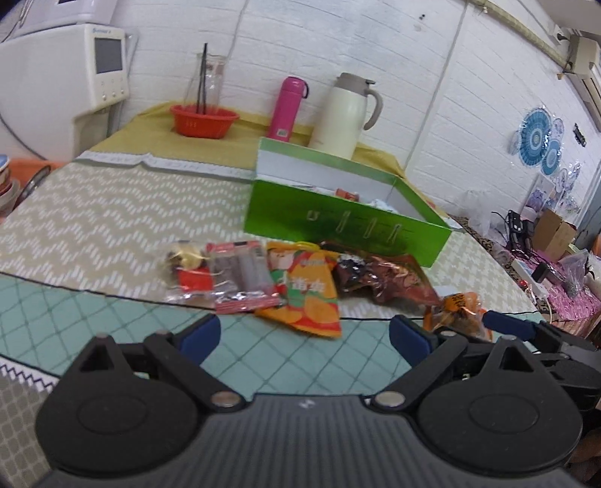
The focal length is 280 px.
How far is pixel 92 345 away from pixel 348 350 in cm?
19.7

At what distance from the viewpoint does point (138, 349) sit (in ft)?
0.264

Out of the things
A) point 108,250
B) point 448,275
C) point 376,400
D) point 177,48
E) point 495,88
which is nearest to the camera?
point 376,400

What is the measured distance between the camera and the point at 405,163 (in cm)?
93.9

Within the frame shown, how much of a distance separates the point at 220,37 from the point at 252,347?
2.599ft

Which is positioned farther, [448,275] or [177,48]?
[177,48]

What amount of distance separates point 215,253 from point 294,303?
0.316ft

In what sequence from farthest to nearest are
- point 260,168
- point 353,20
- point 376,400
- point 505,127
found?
point 505,127
point 353,20
point 260,168
point 376,400

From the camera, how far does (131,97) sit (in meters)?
0.610

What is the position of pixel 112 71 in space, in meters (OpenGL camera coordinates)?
(-0.498, 0.451, -0.462)

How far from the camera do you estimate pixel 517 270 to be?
793 mm

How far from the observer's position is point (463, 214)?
43.73 inches

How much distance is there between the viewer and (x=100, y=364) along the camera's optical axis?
0.069m

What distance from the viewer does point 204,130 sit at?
58.3 cm

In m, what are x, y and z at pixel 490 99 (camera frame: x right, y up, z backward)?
(0.720, 0.598, -0.822)

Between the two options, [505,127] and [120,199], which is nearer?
[120,199]

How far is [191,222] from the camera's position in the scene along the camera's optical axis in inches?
12.12

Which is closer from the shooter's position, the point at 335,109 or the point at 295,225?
the point at 295,225

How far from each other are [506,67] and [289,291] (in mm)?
1234

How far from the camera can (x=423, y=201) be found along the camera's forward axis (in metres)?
0.441

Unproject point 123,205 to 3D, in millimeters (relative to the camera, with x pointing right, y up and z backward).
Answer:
(-231, 55, -288)

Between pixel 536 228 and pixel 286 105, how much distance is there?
1.506 meters

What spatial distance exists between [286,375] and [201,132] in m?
0.590
